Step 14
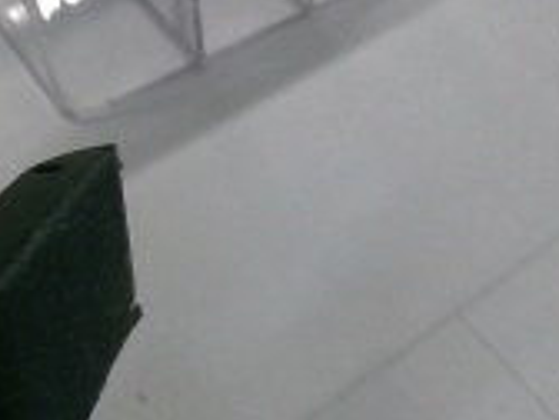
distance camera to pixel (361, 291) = 18.1 centimeters
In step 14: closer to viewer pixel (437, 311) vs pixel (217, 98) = Pixel (437, 311)
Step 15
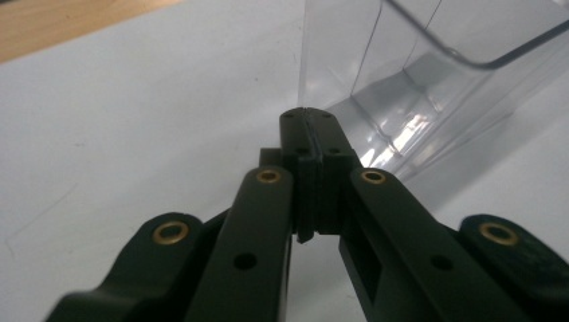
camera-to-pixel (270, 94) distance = 17.6 centimeters
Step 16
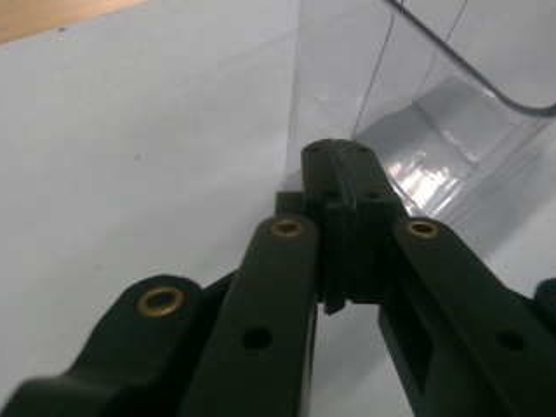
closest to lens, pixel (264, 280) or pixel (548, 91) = Pixel (264, 280)
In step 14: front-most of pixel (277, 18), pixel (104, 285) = Pixel (104, 285)
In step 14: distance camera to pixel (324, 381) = 16.7 centimeters
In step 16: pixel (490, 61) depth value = 21.2 centimeters
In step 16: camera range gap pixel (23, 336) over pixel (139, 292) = 6.4 centimeters
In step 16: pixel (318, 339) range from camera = 13.4 centimeters
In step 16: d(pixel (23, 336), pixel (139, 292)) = 9.3 centimeters
